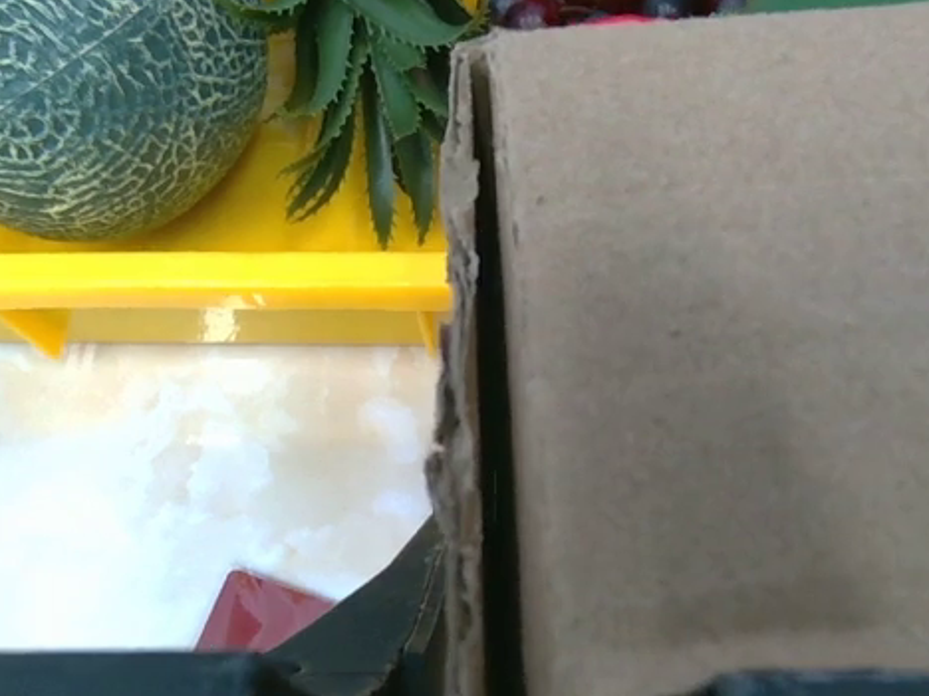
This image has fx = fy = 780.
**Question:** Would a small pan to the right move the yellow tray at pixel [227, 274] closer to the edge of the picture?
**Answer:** yes

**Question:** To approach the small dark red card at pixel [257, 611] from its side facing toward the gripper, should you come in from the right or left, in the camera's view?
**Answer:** right

